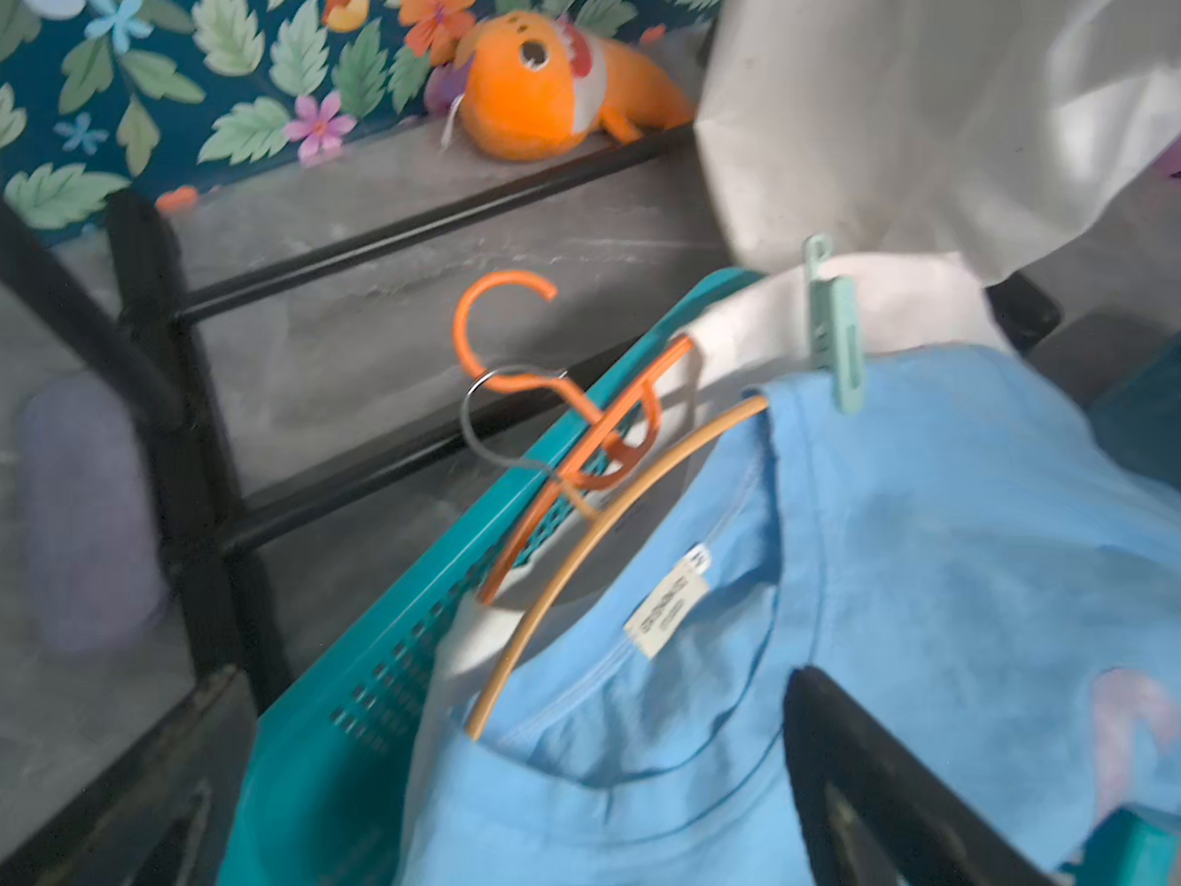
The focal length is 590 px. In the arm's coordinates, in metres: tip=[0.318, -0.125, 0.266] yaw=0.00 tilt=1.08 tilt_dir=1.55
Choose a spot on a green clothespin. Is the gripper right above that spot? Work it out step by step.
Green clothespin: at (835, 314)
Spot straight below the gripper: (509, 755)
Error right in the image ≈ 0.144 m
Error up in the image ≈ 0.157 m
Image right, in the arm's axes = (cos(yaw), sin(yaw)) = (cos(0.00), sin(0.00)) = (1.000, 0.000)
Image up, in the arm's axes = (-sin(yaw), cos(yaw)) = (0.000, 1.000)
Move = error right × image right + error up × image up = 0.144 × (1.000, 0.000) + 0.157 × (0.000, 1.000) = (0.144, 0.157) m
Target = tip + move = (0.318, -0.125) + (0.144, 0.157) = (0.462, 0.032) m
Length of the move = √(0.144² + 0.157²) = 0.213 m
Lined up (within 0.02 m)? 0.213 ≥ 0.02, so no
